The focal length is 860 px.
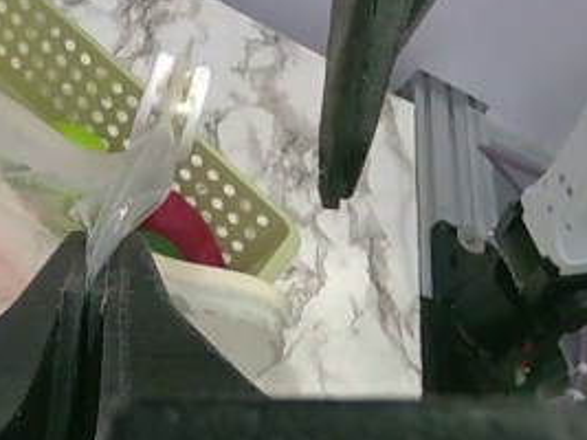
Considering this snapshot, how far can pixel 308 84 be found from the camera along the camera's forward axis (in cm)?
82.9

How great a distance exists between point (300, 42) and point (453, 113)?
0.579 feet

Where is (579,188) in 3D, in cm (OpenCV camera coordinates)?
(17.4, -2.1, 57.1)

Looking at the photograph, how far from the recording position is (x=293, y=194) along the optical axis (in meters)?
0.729

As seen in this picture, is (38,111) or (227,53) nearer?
(38,111)

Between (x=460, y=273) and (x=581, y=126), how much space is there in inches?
9.38

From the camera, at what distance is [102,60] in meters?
0.573

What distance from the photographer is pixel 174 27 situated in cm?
76.9

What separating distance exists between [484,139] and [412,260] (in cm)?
23.0

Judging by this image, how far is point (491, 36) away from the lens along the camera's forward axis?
906mm

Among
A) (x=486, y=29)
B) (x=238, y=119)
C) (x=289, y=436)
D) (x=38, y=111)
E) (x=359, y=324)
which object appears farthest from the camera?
(x=486, y=29)

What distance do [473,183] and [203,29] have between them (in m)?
0.304

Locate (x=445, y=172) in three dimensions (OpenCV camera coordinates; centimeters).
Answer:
(14.3, -4.7, 86.6)

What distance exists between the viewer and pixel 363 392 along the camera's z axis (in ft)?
2.126

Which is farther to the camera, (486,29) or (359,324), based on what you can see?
(486,29)

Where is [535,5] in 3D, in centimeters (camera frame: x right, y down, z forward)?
(23.2, -21.0, 87.4)

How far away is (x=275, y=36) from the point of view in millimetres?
846

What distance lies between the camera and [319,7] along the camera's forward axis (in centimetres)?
87.5

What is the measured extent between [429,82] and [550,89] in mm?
123

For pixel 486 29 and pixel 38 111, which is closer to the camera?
pixel 38 111

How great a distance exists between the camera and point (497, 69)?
0.935 m

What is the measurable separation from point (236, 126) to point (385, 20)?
2.039 feet

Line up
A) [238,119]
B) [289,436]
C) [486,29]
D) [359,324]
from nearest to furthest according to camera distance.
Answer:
1. [289,436]
2. [359,324]
3. [238,119]
4. [486,29]
